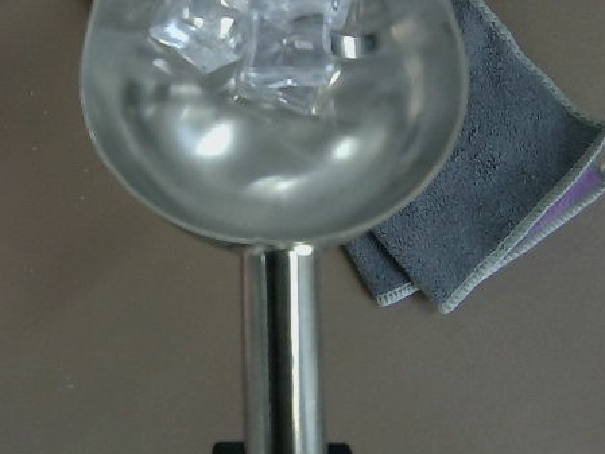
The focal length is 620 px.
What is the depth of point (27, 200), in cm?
31.8
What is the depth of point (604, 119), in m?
0.321
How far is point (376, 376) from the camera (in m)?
0.299
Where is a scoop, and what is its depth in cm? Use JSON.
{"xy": [275, 183], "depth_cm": 14.6}
